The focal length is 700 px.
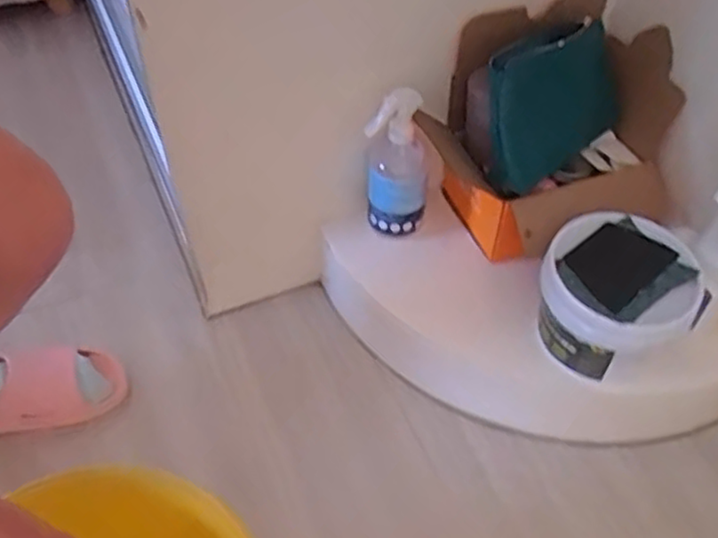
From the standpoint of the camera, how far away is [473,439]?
876mm

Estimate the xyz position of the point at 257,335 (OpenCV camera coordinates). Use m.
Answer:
(-0.142, 0.093, 0.989)

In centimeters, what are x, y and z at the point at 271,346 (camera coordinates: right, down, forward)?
(-12.0, 10.7, 97.3)

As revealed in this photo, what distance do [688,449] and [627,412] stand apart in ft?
0.442

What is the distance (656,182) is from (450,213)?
0.268 m

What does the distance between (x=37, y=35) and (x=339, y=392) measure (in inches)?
39.65

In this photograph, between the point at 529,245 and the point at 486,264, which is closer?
the point at 529,245

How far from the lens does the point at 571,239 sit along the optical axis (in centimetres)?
76.8

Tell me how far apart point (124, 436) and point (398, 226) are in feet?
1.418

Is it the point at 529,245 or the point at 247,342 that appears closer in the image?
the point at 529,245

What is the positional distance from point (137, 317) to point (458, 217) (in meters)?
0.477

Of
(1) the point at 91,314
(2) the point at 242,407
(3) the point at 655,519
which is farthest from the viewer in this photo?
(1) the point at 91,314

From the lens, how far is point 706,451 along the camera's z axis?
86.7 cm

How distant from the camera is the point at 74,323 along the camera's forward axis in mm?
1011

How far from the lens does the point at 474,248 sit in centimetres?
92.4

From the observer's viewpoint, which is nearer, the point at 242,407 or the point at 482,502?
the point at 482,502

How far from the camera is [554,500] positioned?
83.5 centimetres

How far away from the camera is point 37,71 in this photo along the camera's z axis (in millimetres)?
1383

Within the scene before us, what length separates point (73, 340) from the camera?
98.6 centimetres

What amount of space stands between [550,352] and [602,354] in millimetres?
78

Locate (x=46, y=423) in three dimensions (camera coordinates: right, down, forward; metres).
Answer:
(-0.381, 0.188, 0.876)

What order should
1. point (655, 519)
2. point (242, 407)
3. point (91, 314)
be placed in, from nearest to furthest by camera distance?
point (655, 519) < point (242, 407) < point (91, 314)

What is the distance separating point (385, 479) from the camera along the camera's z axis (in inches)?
33.63
